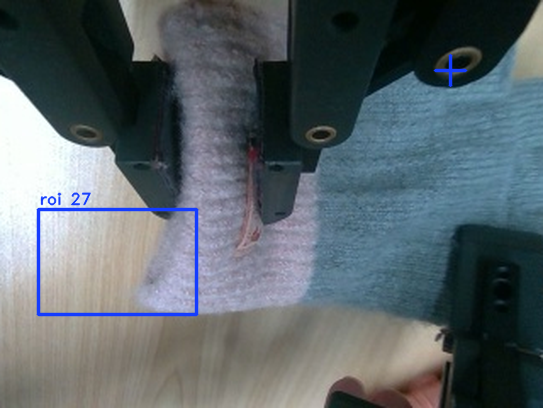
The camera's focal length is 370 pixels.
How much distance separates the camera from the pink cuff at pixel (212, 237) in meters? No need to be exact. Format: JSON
{"estimate_m": 0.10}
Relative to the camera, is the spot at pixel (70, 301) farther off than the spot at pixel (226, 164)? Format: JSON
{"estimate": true}
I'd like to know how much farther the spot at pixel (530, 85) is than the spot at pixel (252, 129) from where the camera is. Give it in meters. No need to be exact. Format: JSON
{"estimate_m": 0.04}
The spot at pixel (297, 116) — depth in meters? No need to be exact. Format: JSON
{"estimate_m": 0.07}
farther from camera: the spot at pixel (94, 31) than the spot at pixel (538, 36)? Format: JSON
{"estimate": false}
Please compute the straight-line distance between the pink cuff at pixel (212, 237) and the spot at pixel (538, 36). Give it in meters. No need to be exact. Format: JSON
{"estimate_m": 0.16}
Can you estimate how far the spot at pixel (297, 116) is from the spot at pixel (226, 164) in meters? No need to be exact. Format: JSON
{"estimate_m": 0.03}
